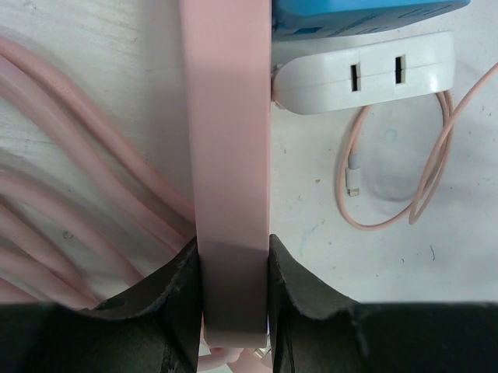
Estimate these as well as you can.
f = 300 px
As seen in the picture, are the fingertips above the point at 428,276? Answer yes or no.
Yes
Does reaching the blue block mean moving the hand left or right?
Right
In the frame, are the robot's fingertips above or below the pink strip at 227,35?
Below
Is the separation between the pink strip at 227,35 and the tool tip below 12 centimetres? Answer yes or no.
Yes
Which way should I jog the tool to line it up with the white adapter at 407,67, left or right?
Right
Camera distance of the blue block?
8.6 centimetres
